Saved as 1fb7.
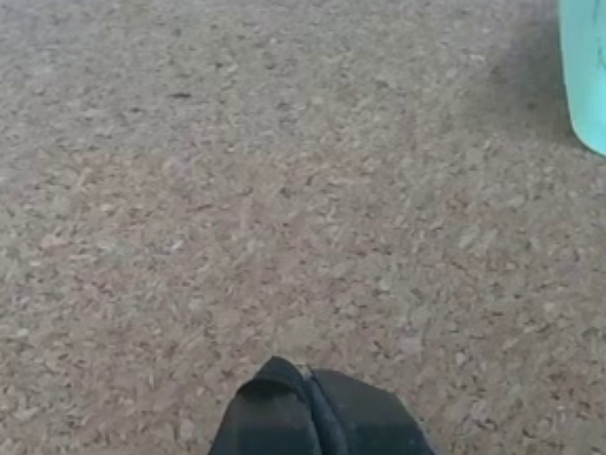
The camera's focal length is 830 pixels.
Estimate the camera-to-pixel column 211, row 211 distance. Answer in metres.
roughly 0.145 m
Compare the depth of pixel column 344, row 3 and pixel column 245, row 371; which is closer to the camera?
pixel column 245, row 371
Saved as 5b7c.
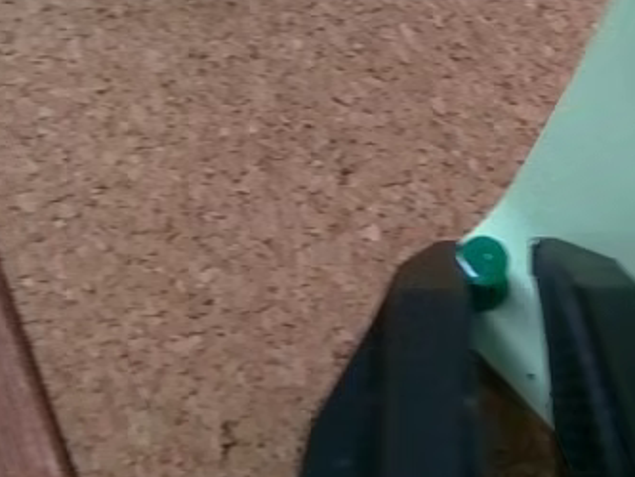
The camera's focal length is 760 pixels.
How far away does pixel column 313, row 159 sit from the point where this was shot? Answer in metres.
roughly 0.117 m
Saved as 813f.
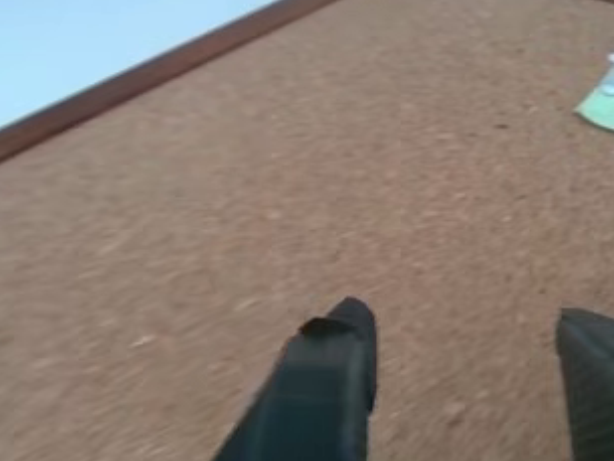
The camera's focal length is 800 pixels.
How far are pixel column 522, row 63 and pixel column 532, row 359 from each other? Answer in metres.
roughly 0.144 m
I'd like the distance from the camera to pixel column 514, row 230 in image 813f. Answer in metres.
roughly 0.208 m
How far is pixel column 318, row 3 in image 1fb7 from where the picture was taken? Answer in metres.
roughly 0.209 m
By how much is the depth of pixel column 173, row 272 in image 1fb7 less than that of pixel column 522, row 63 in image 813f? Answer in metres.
0.149 m
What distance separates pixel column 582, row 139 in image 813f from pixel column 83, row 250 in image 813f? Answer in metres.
roughly 0.150 m
